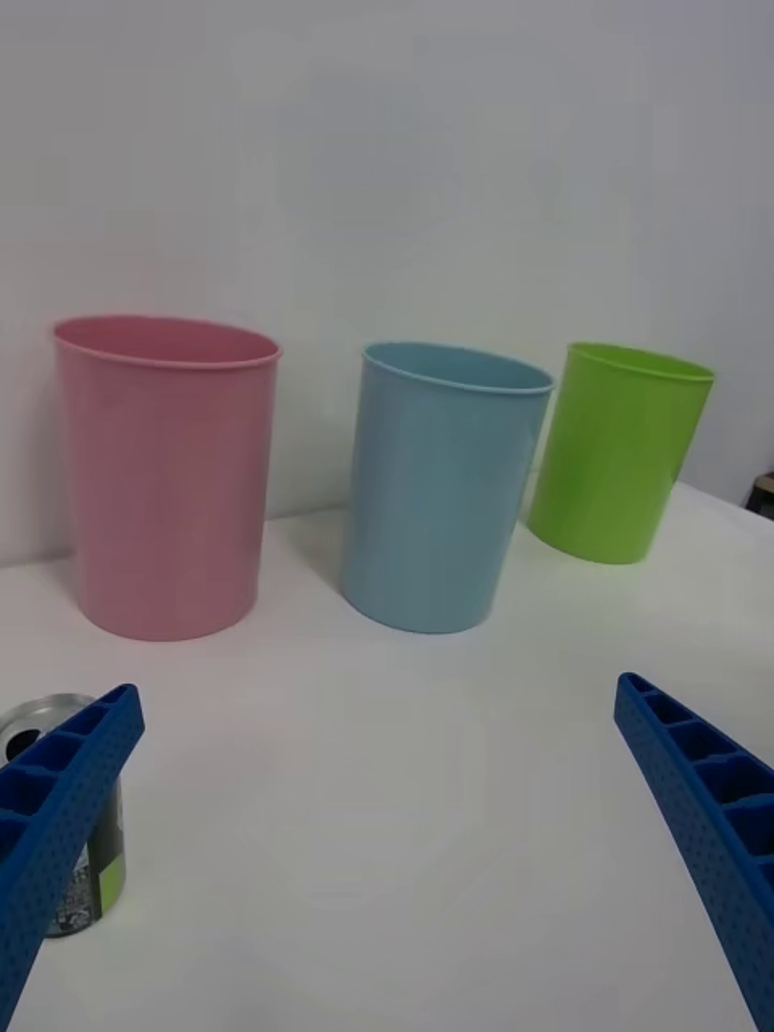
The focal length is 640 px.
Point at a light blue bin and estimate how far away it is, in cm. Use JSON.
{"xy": [442, 463], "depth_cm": 48.9}
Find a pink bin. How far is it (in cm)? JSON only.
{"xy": [168, 453], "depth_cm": 43.7}
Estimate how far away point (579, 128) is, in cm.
72.9
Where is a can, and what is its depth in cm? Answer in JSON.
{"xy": [100, 873], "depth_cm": 29.1}
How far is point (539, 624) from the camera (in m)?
0.597
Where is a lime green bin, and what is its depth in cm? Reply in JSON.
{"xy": [616, 442], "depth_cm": 67.4}
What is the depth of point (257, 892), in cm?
32.7
